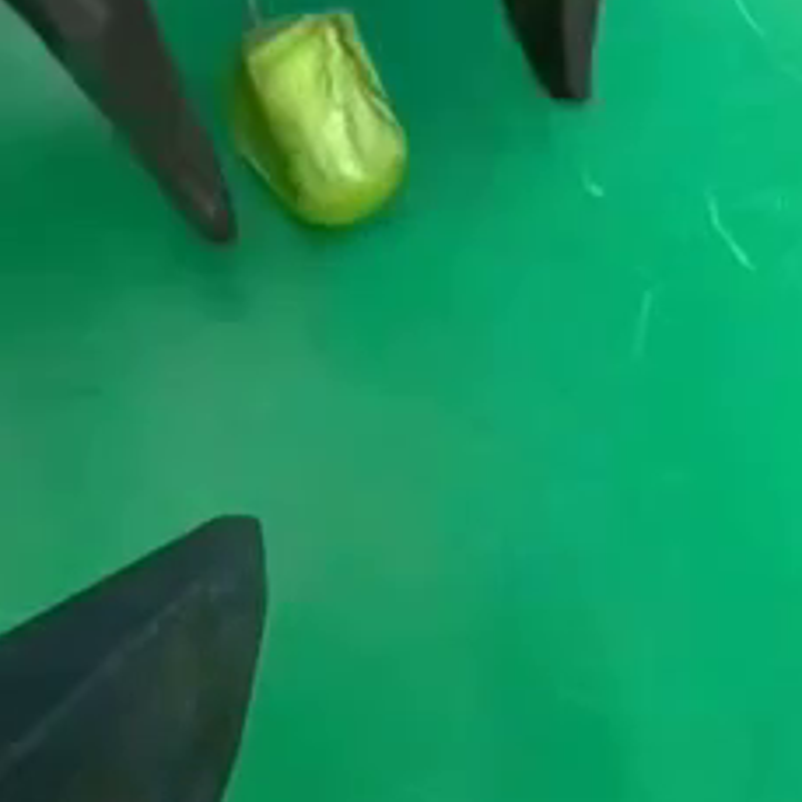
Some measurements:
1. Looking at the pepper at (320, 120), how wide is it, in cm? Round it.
3
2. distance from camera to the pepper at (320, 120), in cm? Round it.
19
